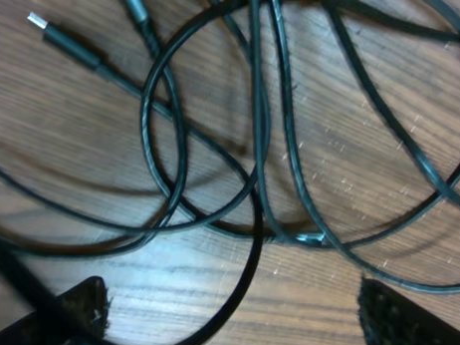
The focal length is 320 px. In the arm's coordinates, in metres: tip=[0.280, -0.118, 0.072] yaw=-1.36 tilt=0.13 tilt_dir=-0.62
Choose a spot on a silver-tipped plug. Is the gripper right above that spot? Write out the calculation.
Silver-tipped plug: at (35, 19)
Spot straight below the gripper: (220, 185)
Error right in the image ≈ -0.079 m
Error up in the image ≈ 0.080 m
Image right, in the arm's axes = (cos(yaw), sin(yaw)) = (cos(-1.36), sin(-1.36)) = (0.209, -0.978)
Image up, in the arm's axes = (-sin(yaw), cos(yaw)) = (0.978, 0.209)
Move = error right × image right + error up × image up = -0.079 × (0.209, -0.978) + 0.080 × (0.978, 0.209) = (0.062, 0.094) m
Target = tip + move = (0.280, -0.118) + (0.062, 0.094) = (0.342, -0.024) m
Distance to move = √(0.062² + 0.094²) = 0.113 m
Lined up (within 0.02 m)? 0.113 ≥ 0.02, so no
